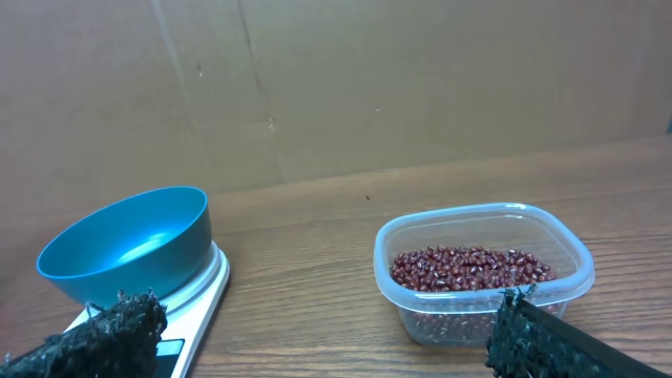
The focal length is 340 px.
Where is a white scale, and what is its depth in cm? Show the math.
Location: (192, 302)
Edge pixels: (160, 298), (210, 321)
Size in pixels = sqrt((210 - 160)^2 + (321 - 298)^2) = 55 px
True size: about 5.5 cm
Depth = focal length * true size / size in pixels = 340 * 5.5 / 55 = 34.0 cm
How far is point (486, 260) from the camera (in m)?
0.310
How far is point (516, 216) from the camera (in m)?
0.316
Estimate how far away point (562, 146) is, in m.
0.577
